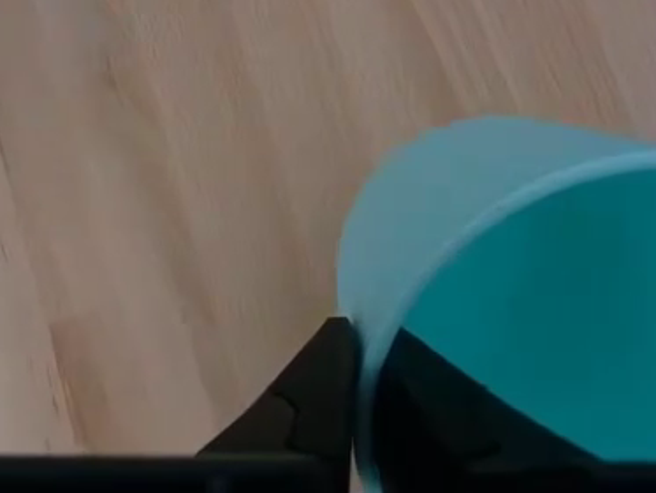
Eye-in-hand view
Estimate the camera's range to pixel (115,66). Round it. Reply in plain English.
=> Pixel (115,66) has a depth from the camera of 35 centimetres.
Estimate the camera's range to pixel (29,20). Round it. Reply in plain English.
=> Pixel (29,20) has a depth from the camera of 35 centimetres.
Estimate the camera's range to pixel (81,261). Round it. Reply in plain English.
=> Pixel (81,261) has a depth from the camera of 33 centimetres.
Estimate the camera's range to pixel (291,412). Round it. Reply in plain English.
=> Pixel (291,412) has a depth from the camera of 7 centimetres.
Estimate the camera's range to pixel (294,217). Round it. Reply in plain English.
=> Pixel (294,217) has a depth from the camera of 35 centimetres.
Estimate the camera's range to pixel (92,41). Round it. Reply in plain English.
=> Pixel (92,41) has a depth from the camera of 35 centimetres.
